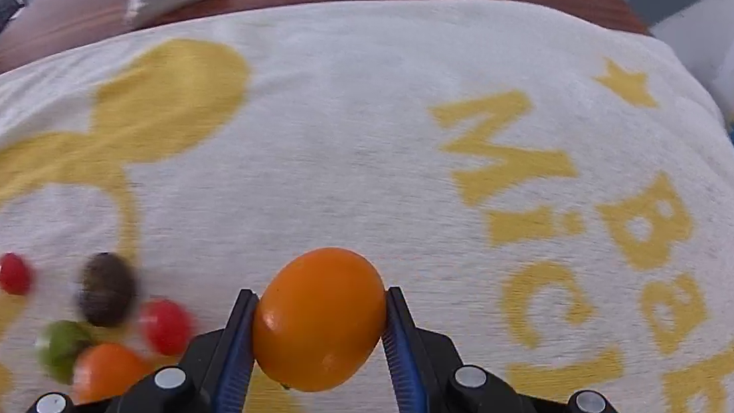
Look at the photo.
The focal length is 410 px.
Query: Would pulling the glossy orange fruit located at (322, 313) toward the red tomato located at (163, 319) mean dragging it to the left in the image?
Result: Yes.
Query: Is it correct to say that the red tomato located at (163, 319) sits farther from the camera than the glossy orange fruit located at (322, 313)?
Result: Yes.
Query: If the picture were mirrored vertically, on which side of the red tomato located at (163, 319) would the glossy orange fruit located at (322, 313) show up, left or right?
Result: Right.
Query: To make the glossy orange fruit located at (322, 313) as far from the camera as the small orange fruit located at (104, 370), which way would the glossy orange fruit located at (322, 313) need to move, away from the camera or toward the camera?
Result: Away from the camera.
